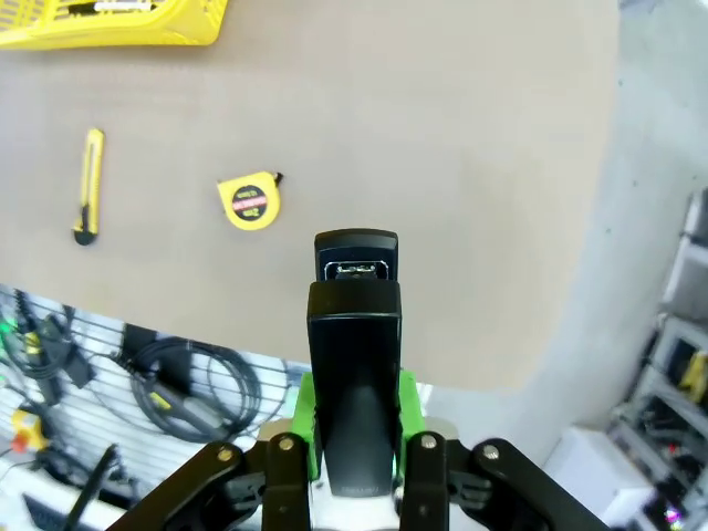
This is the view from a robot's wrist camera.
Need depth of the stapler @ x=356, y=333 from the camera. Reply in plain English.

Looks like 105 mm.

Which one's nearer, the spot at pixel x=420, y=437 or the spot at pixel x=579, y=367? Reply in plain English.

The spot at pixel x=420, y=437 is closer to the camera.

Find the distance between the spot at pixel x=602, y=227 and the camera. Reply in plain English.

1371 mm.

